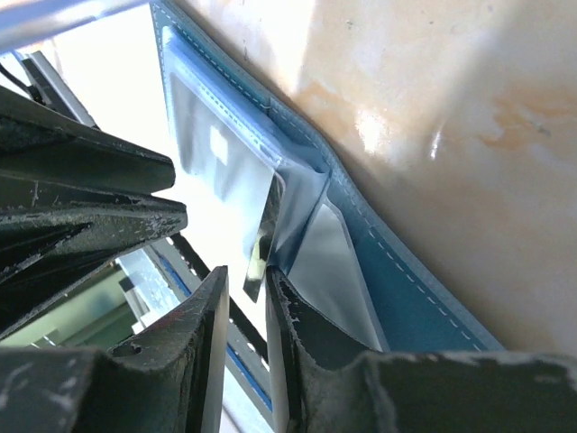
How far is pixel 235,262 from where the picture was taken? (Unit: inches)
Answer:
8.1 inches.
What's the camera depth reading for pixel 306,287? (Unit: inches)
Answer:
4.8 inches.
Which one's nearer, pixel 196,62 or pixel 499,169?
Answer:
Pixel 499,169.
Which object has the greater depth, pixel 536,191 or pixel 297,191?
Answer:
Pixel 297,191.
How far does pixel 306,202 lie from the point of view of this shot? (Unit: inches)
Answer:
4.0 inches.
How far from pixel 306,287 is pixel 235,262? (Unit: inches)
Answer:
3.5 inches.
Not the pixel distance, the real one: how far is pixel 196,62 from pixel 536,191? (Unit: inches)
Answer:
3.5 inches.
How far would I have to move to get from pixel 306,202 to pixel 499,169 in a straight line? (Unit: inches)
Answer:
1.8 inches.
